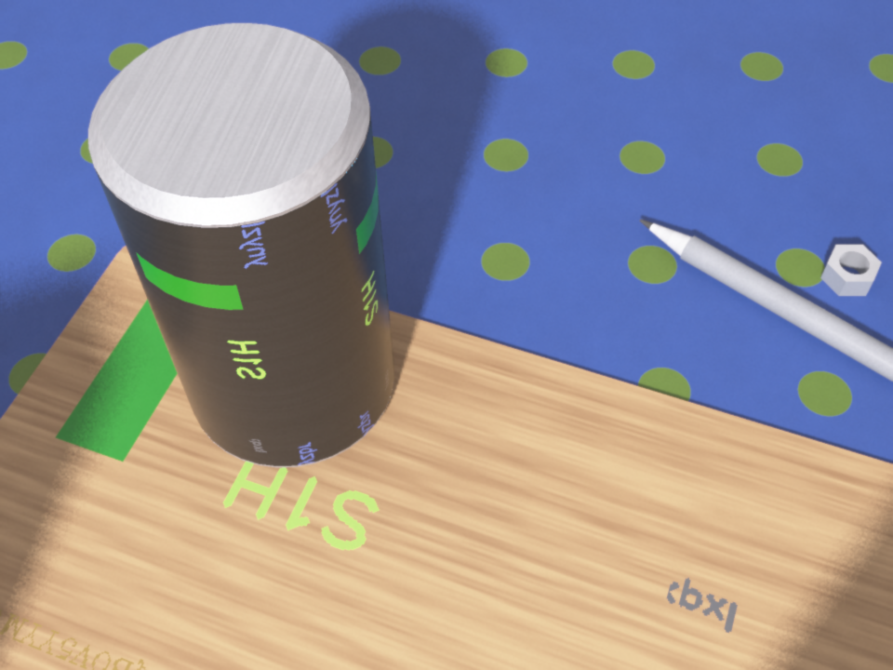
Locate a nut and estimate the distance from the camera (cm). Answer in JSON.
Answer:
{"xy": [853, 261], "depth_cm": 37.5}

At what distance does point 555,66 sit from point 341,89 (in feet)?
0.673

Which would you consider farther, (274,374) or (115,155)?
(274,374)

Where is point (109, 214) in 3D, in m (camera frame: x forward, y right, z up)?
(0.396, -0.124, 0.044)

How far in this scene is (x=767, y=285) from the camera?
362 mm

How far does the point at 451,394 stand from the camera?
1.140 feet

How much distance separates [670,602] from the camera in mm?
307

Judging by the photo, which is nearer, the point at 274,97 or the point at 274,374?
the point at 274,97

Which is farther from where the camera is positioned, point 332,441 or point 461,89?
point 461,89

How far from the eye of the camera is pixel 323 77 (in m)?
0.255

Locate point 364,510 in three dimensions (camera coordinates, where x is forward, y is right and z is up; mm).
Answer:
(325, -25, -53)

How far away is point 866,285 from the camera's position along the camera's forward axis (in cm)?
36.6

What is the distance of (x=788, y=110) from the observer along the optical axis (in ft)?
1.386

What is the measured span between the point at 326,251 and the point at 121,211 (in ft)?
0.156

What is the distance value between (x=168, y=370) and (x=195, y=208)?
131 millimetres

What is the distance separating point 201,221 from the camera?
0.235 m

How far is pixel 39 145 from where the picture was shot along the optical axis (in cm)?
41.6

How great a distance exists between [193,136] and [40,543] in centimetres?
14.5
